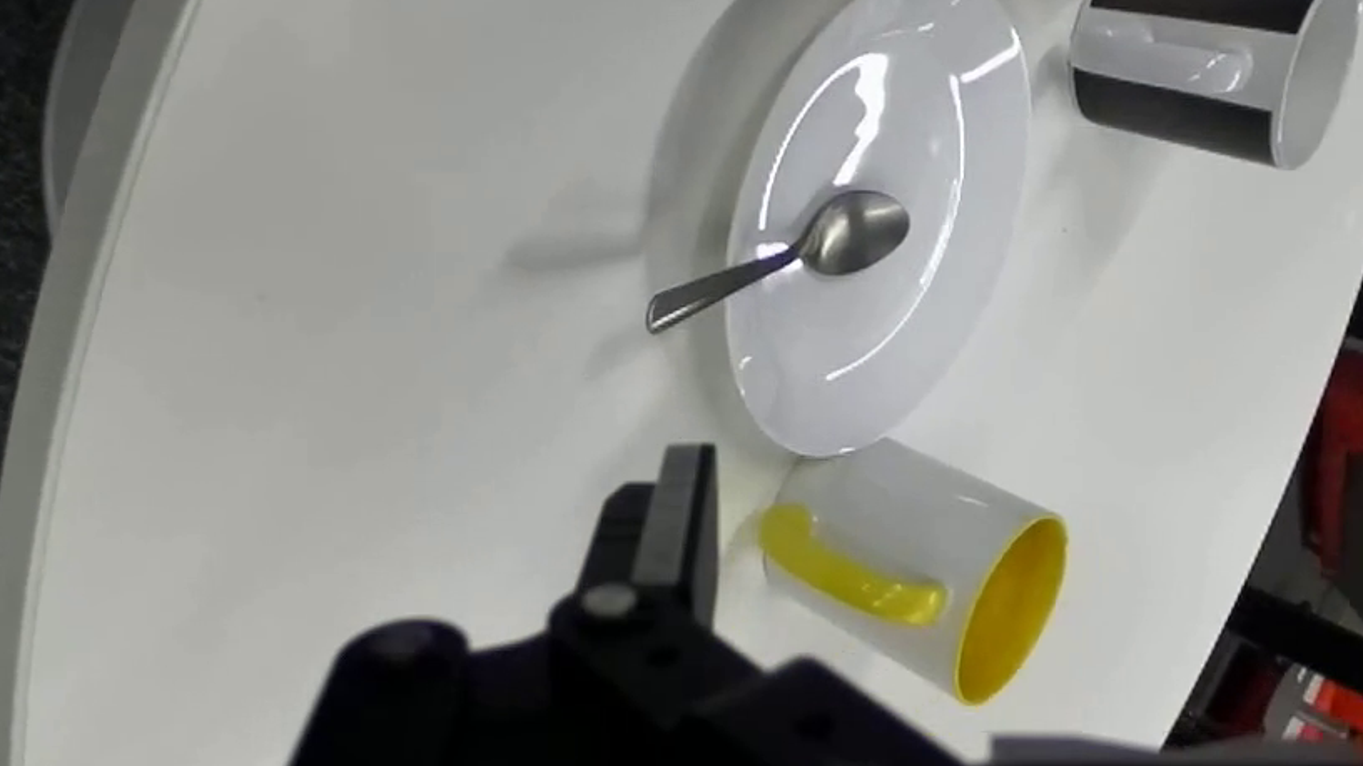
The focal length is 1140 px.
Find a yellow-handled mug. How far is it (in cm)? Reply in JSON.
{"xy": [922, 561], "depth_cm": 42.4}
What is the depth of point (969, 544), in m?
0.420
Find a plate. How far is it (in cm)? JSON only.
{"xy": [907, 302], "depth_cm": 48.5}
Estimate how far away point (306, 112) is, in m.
0.261
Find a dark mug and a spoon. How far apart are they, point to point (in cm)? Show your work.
Dark mug: at (1215, 57), depth ≈ 47.8 cm
Spoon: at (846, 239), depth ≈ 42.1 cm
Offset across the image ≈ 17.7 cm
Depth offset = 47.8 − 42.1 = 5.7 cm
Total distance = √(offset across the image² + depth offset²) = √(17.7² + 5.7²) = 18.6 cm
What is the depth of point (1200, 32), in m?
0.485
